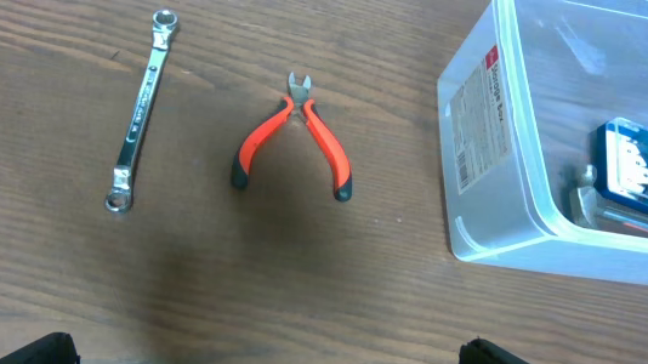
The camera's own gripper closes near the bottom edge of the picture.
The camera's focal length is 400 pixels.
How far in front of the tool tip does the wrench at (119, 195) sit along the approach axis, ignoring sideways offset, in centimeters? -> About 16.5 centimeters.
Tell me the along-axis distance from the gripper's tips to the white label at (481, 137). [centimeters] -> About 15.7 centimeters.
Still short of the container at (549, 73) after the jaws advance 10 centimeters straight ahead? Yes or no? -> Yes.
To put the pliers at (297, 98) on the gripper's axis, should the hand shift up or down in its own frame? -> Up.
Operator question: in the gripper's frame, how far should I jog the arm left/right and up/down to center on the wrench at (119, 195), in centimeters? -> Left by 9.7 centimeters, down by 2.7 centimeters.
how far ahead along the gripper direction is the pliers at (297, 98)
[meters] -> About 0.244 meters.
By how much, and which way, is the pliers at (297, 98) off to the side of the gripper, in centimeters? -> Right by 2.2 centimeters.
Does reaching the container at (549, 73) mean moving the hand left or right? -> Right.
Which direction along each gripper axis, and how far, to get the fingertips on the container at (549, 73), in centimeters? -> Right by 23.8 centimeters, up by 3.7 centimeters, forward by 28.2 centimeters.
